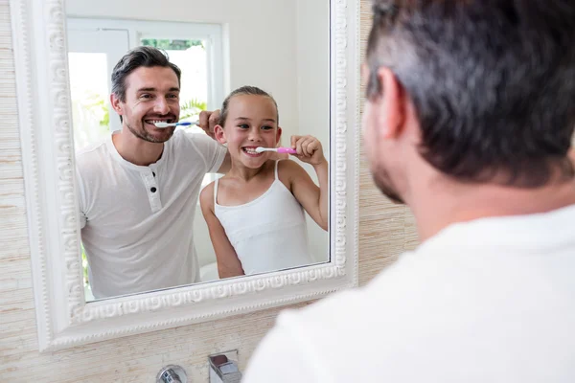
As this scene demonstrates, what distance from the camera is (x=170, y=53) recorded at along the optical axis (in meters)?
0.87

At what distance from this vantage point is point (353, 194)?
109cm

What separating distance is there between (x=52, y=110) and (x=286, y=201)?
453 millimetres

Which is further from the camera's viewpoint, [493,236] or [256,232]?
[256,232]

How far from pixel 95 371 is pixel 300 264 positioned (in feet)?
1.39

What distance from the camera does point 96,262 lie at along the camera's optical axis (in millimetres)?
861

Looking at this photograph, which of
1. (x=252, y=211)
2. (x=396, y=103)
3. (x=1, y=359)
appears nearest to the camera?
(x=396, y=103)

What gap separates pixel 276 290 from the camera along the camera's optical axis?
1020 mm

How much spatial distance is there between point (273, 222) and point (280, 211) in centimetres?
3

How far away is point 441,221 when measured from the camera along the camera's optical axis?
48cm

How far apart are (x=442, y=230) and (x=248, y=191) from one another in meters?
0.56

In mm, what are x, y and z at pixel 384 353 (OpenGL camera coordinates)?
(75, -125, -396)

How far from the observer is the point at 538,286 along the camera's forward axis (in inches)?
15.5

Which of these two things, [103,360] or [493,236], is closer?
[493,236]

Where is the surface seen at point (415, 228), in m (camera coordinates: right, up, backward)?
(0.30, -0.09, -1.22)

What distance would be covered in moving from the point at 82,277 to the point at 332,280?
19.5 inches

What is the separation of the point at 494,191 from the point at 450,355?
0.15 m

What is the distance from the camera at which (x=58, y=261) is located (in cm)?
83

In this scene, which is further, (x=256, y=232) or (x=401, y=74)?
(x=256, y=232)

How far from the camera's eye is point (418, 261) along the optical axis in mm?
428

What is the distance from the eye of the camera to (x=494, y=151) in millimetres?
438

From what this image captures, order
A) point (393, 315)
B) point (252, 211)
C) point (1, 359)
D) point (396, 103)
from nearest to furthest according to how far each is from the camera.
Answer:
1. point (393, 315)
2. point (396, 103)
3. point (1, 359)
4. point (252, 211)

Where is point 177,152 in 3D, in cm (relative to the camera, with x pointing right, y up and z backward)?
(-19, 7, -91)
